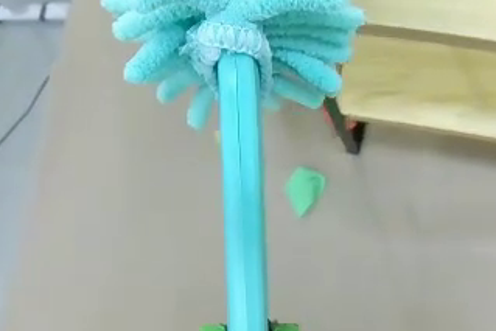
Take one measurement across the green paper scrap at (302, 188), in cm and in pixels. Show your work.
Physical span ≈ 4.3 cm
Edges: (291, 204), (316, 170)
Span in pixels = √((316 - 291)² + (204 - 170)²) = 42 px
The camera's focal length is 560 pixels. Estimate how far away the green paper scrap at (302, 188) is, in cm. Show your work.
Distance = focal length × physical span / span in pixels = 560 × 4.3 / 42 = 57.3 cm
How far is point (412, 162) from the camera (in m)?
0.55
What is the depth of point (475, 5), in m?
0.22
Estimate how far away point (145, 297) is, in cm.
62.1
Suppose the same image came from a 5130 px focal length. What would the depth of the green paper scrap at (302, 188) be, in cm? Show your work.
Distance = focal length × physical span / span in pixels = 5130 × 4.3 / 42 = 525.2 cm
